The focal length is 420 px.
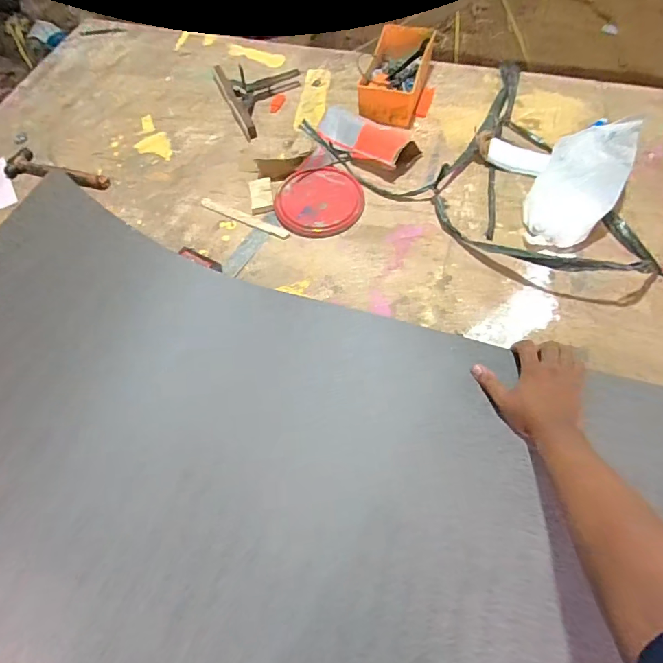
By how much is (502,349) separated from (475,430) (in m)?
0.145

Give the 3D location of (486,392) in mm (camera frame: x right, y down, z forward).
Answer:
(231, 90, 624)

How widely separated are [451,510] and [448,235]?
0.493 metres

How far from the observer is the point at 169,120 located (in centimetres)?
102.8

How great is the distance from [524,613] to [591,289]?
1.761ft

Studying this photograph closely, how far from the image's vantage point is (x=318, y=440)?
611 mm

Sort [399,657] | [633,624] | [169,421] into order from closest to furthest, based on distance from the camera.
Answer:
[633,624], [399,657], [169,421]

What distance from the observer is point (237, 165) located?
93.3cm

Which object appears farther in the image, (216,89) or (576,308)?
(216,89)

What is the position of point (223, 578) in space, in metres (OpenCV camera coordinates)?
(-0.141, 0.322, 0.546)

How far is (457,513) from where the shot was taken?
0.567 meters

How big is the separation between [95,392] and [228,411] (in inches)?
7.79

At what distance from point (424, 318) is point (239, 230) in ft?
1.333

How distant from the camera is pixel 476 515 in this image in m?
0.564

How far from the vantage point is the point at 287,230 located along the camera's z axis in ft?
2.721

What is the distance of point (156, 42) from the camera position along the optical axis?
1.190 metres

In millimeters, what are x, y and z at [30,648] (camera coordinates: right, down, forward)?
(-352, 372, 491)

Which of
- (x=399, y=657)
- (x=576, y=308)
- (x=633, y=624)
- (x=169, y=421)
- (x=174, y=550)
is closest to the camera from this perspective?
(x=633, y=624)

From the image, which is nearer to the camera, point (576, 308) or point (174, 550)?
point (174, 550)

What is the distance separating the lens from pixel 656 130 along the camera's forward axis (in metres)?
0.890

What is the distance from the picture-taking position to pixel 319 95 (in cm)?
104.0

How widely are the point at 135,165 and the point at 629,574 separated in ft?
3.559

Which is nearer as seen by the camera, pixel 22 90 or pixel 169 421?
pixel 169 421
